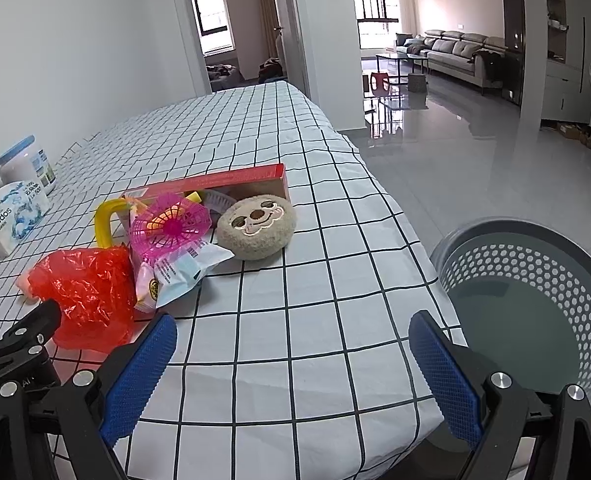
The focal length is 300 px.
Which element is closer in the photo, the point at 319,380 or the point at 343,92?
the point at 319,380

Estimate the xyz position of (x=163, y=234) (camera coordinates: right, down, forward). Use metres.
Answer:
(-0.119, -0.005, 0.254)

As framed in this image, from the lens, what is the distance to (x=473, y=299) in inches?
14.84

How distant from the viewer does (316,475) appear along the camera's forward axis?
134mm

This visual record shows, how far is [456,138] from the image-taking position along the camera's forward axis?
2.245 metres

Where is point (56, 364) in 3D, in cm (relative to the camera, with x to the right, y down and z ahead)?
(-22.6, 11.9, 20.0)

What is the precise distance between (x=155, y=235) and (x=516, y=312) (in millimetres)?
478

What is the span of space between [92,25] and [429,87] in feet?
14.045

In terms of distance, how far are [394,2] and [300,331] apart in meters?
7.494

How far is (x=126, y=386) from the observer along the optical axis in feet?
0.225

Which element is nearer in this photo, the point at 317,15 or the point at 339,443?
the point at 339,443

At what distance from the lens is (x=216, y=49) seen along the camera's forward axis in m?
5.033

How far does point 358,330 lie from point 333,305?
0.030 m

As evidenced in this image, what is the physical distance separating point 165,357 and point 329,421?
114 mm

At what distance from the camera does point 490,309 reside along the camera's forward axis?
1.242 feet

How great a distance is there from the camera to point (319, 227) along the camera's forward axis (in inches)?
12.12

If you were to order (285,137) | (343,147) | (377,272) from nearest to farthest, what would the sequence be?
(377,272) < (343,147) < (285,137)

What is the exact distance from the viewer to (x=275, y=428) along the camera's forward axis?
16.0cm

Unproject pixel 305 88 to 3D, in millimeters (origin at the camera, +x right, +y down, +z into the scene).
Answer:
(84, -1230, 2239)

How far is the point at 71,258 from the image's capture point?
18.9 cm

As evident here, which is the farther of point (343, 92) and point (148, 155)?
point (343, 92)

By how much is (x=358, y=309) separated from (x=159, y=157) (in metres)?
0.520

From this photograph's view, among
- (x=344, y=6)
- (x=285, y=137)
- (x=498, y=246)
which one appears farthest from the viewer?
(x=344, y=6)
